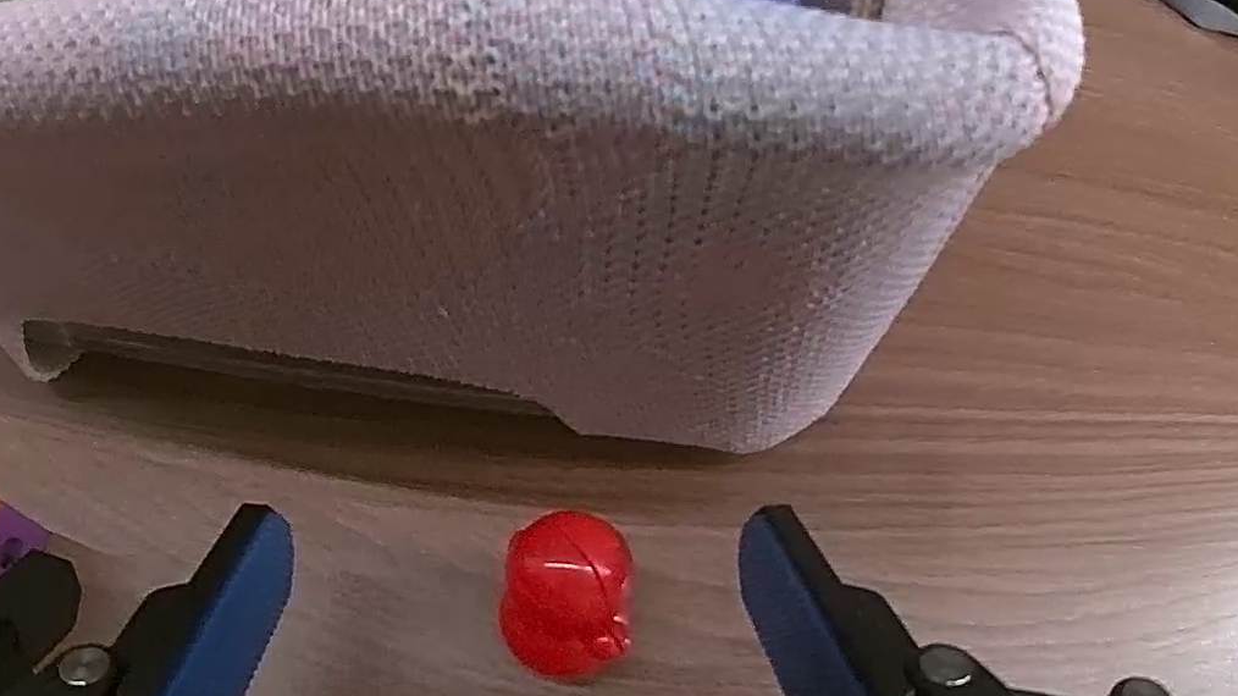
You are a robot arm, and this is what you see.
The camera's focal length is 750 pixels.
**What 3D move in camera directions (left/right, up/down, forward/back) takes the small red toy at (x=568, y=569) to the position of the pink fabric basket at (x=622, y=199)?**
Right 0.1 inches; up 2.0 inches; back 1.3 inches

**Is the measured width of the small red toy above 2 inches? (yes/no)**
No

